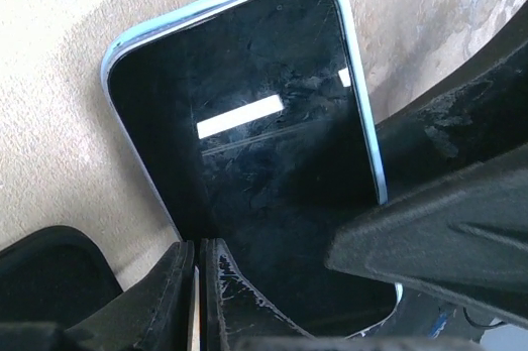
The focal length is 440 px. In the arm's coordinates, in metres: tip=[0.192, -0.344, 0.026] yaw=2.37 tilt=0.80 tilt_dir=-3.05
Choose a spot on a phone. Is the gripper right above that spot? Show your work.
Phone: at (247, 131)
Going straight down, the gripper lands at: (172, 230)
Offset right in the picture ~ 0.012 m
Offset up in the picture ~ 0.041 m
Picture right, in the arm's axes = (cos(yaw), sin(yaw)) = (cos(2.37), sin(2.37)) = (-0.717, 0.697)
Picture up, in the arm's axes = (-sin(yaw), cos(yaw)) = (-0.697, -0.717)
Move = offset right * picture right + offset up * picture up = 0.012 * (-0.717, 0.697) + 0.041 * (-0.697, -0.717) = (-0.037, -0.021) m
Goal = tip + move = (0.192, -0.344) + (-0.037, -0.021) = (0.155, -0.365) m
Distance to move = sqrt((-0.037)**2 + (-0.021)**2) = 0.043 m
Lined up (within 0.02 m)? 0.043 >= 0.02, so no
